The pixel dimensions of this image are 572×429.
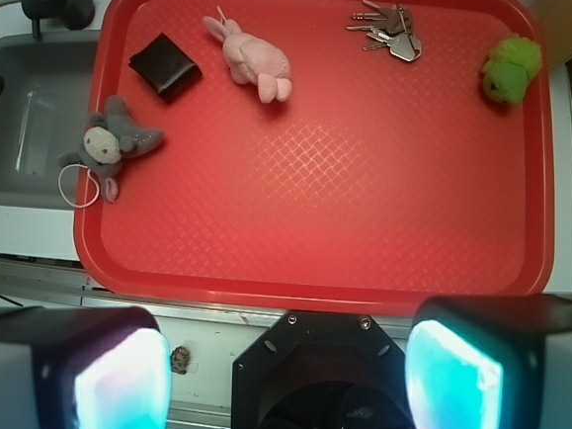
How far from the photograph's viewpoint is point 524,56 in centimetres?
25.5

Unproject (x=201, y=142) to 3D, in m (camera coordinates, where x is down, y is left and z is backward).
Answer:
(-0.064, 0.076, -0.288)

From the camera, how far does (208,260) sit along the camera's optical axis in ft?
0.918

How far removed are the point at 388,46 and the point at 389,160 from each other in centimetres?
10.8

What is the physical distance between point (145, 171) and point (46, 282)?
5.51 inches

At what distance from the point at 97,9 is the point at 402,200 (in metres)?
0.357

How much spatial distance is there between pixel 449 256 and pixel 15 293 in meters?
0.400

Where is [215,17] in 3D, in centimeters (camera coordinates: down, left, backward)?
(-18.8, 6.7, -29.9)

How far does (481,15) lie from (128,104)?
34.9cm

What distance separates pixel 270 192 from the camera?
285 mm

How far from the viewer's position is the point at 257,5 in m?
0.299

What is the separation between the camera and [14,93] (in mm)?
314

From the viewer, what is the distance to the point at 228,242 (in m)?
0.281

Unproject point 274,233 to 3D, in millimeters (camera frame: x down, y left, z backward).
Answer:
(17, 10, -282)

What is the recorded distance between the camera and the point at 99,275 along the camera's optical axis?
26.9 centimetres

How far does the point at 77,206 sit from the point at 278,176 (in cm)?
17.6

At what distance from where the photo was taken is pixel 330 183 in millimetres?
286

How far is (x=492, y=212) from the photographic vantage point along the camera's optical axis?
0.284 meters
